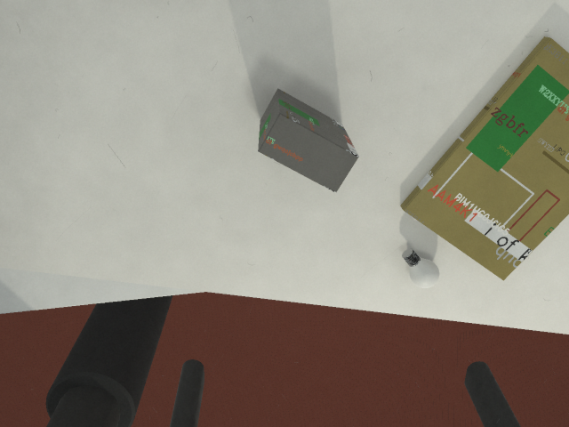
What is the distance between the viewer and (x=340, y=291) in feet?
1.75

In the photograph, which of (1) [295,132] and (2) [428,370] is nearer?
(1) [295,132]

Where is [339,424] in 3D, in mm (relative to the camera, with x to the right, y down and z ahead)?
(156, 603, 1603)

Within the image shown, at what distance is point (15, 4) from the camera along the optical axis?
1.414ft

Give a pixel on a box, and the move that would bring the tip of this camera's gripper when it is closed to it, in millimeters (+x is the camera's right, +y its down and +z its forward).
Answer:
[306,140], offset (1, -93, 220)

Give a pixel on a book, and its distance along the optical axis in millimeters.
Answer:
[526, 160], 478 millimeters

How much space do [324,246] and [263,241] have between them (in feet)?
0.18

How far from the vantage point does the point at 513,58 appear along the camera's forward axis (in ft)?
1.50

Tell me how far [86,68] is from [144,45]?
5.2 cm

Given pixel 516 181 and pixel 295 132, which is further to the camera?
pixel 516 181

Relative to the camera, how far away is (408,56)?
0.45 meters

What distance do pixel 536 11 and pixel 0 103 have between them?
0.44 metres

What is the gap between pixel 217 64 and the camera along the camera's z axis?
1.483 ft

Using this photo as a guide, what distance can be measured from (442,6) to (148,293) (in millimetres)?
359

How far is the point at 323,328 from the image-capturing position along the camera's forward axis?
1480 mm

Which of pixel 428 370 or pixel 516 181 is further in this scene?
pixel 428 370

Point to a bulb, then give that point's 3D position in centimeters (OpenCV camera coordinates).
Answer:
[420,269], at (12.1, 5.0, 50.2)

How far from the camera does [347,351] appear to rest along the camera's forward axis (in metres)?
1.51

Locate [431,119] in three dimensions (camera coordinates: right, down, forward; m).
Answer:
(0.123, -0.079, 0.474)

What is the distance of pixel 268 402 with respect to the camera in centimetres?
156.8
